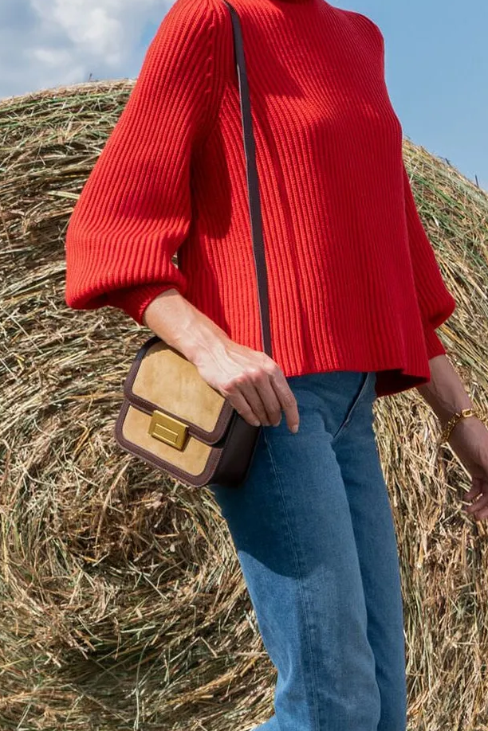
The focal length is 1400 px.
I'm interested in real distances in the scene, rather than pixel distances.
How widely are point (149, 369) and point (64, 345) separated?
51.6 inches

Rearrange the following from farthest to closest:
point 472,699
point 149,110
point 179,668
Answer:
point 179,668
point 472,699
point 149,110

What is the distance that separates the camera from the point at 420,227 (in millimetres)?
2497

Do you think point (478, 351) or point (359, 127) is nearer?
point (359, 127)

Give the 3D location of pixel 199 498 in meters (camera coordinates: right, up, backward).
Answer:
(-0.10, -0.31, -3.30)

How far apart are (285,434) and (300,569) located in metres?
0.19

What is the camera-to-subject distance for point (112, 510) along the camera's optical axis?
3.29 meters

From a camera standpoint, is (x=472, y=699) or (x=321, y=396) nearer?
(x=321, y=396)

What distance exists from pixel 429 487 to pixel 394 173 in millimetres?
936

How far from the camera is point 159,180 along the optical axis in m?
1.97

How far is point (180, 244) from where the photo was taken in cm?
198

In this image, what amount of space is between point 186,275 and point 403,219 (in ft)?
1.25

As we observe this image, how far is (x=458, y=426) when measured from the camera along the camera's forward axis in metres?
2.47

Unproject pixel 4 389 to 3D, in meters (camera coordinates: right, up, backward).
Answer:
(-0.56, -0.06, -3.28)

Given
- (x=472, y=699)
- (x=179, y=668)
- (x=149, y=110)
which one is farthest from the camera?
(x=179, y=668)

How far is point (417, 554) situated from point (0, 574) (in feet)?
3.29

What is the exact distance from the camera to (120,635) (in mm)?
3280

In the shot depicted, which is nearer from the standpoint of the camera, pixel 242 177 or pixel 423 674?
pixel 242 177

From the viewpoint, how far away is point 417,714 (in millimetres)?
2780

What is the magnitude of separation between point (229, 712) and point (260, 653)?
153 mm

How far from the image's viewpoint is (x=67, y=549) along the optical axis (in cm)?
330

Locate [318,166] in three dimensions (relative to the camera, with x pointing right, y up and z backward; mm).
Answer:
(105, 283, -2034)

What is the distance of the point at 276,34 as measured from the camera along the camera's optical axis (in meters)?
2.08
